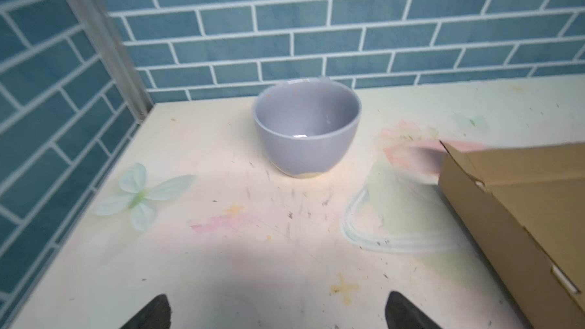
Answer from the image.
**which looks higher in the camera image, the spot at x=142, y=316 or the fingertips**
the fingertips

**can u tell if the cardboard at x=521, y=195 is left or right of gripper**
right

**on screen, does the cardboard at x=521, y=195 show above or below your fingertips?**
above

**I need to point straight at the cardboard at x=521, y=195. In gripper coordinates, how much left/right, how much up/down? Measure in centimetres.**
26.4 right, 3.9 down

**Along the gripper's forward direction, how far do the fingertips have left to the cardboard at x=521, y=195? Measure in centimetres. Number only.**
13.7

